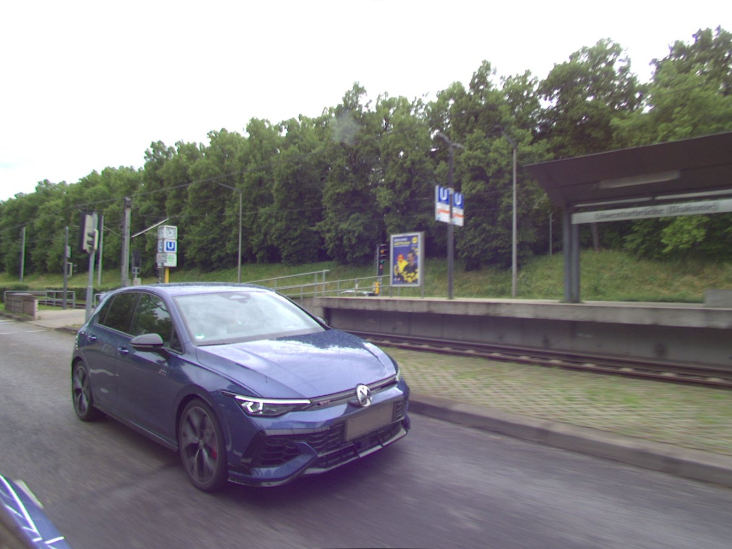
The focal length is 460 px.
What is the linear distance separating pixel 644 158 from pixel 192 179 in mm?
55245

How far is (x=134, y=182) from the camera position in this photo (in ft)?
225

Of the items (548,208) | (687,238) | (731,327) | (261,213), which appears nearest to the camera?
(731,327)

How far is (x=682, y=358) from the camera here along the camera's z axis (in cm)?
899

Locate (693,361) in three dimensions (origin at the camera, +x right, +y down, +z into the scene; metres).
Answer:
(6.49, 1.66, 8.86)

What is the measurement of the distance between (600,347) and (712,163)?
4368 millimetres

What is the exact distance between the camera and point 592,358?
883 cm

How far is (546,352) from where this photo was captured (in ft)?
31.5

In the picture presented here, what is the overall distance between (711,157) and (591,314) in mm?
3901

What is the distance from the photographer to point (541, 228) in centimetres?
4190

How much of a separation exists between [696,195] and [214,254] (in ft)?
166

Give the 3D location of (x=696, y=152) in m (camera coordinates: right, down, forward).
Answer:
(6.71, -2.40, 9.07)

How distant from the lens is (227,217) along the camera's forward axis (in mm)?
55606

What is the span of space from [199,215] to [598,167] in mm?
51993

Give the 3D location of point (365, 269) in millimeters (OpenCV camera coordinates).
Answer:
(-37, -465, 41555)

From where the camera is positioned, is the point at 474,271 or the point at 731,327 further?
the point at 474,271

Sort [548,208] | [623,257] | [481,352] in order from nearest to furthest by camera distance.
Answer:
[481,352]
[623,257]
[548,208]

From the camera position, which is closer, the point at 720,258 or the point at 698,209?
the point at 698,209

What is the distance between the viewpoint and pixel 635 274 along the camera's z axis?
2751cm

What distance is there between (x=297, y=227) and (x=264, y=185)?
7.50 metres

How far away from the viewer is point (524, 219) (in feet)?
112

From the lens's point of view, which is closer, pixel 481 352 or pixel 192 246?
pixel 481 352

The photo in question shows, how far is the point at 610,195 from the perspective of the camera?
11.6 meters
